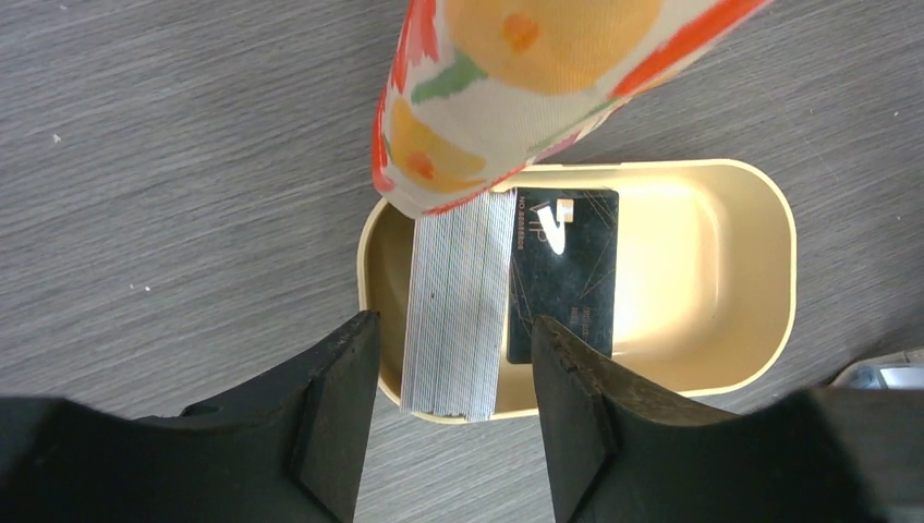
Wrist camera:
fingertips → the black card:
9.7 cm
fingertips to the tan tray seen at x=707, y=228 along approach axis:
8.6 cm
L/R of the tan tray w.r.t. gripper:
right
